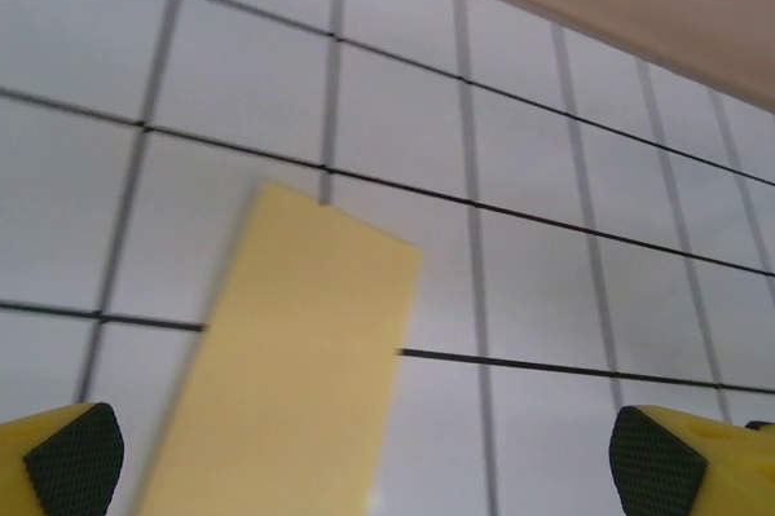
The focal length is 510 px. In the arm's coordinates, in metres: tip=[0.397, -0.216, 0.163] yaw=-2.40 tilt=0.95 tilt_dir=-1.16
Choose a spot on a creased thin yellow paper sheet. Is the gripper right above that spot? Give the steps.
Creased thin yellow paper sheet: at (264, 466)
Spot straight below the gripper: (217, 451)
Error right in the image ≈ 0.021 m
Error up in the image ≈ -0.005 m
Image right, in the arm's axes = (cos(yaw), sin(yaw)) = (cos(-2.40), sin(-2.40)) = (-0.737, -0.675)
Image up, in the arm's axes = (-sin(yaw), cos(yaw)) = (0.675, -0.737)
Move = error right * image right + error up * image up = 0.021 * (-0.737, -0.675) + (-0.005) * (0.675, -0.737) = (-0.019, -0.010) m
New position = tip + move = (0.397, -0.216) + (-0.019, -0.010) = (0.378, -0.226) m
Distance to move = sqrt((-0.019)^2 + (-0.010)^2) = 0.021 m
Lined up (within 0.02 m)? 0.021 >= 0.02, so no
